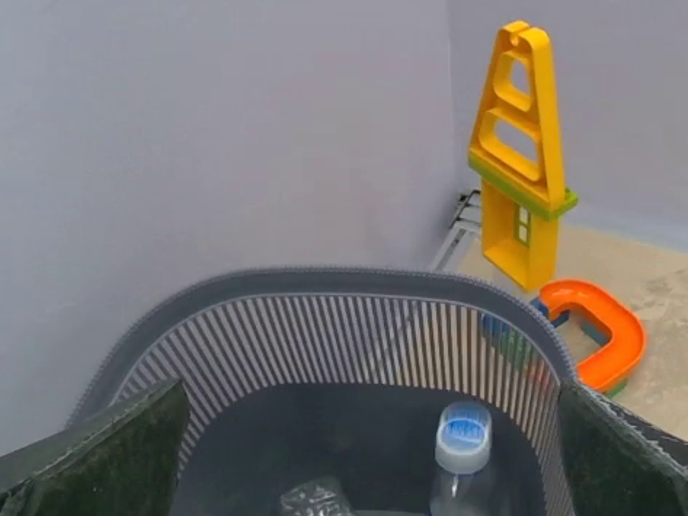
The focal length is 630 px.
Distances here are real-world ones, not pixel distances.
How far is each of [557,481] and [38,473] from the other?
250 millimetres

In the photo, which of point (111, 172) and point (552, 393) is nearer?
point (552, 393)

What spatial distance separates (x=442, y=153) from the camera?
0.786m

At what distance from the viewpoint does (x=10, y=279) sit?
345mm

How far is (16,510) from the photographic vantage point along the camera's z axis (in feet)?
0.275

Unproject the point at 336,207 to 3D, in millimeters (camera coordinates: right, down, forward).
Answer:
(-5, -48, 601)

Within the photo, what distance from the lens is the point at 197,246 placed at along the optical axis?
455 mm

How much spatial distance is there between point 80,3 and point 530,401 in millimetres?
315

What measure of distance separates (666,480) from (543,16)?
63.4 cm

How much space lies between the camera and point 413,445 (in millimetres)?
461

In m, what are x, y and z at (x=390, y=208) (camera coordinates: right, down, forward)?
(0.054, -0.054, 0.700)

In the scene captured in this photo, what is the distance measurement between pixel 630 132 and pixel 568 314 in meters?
0.213

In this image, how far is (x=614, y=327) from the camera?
592 mm

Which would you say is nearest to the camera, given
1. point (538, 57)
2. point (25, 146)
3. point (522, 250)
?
point (25, 146)

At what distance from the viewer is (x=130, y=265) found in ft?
1.343

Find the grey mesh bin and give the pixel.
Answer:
[333, 294]

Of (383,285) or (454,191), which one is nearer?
(383,285)

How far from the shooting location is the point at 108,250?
39.3 cm
